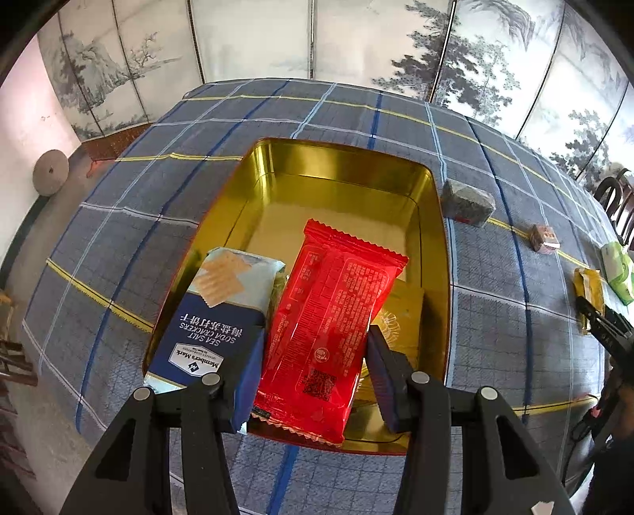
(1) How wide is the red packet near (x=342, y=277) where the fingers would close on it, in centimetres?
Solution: 4.4 centimetres
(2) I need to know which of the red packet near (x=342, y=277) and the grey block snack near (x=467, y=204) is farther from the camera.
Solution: The grey block snack
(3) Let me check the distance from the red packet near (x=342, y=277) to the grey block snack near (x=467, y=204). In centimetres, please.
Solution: 18.8 centimetres
